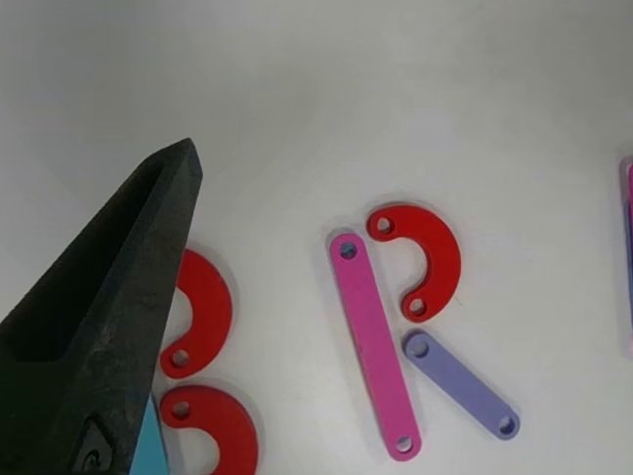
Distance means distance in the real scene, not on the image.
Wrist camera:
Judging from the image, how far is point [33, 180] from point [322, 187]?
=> 5.9 in
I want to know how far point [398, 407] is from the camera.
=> 14.1 in
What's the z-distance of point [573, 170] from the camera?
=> 14.7 in
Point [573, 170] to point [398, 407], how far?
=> 7.0 in
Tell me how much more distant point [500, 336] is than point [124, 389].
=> 10.8 in
